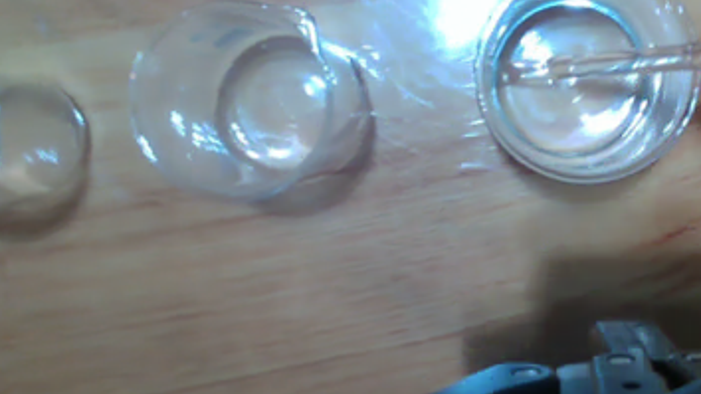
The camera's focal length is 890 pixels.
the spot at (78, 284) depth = 19.0 inches.
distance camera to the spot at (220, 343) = 18.7 inches.
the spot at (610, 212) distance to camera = 17.2 inches.
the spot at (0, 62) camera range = 18.8 inches.
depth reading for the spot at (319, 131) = 18.0 inches.
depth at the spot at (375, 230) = 18.0 inches.
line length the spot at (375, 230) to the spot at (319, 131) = 2.3 inches.
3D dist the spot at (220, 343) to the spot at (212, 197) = 2.9 inches.
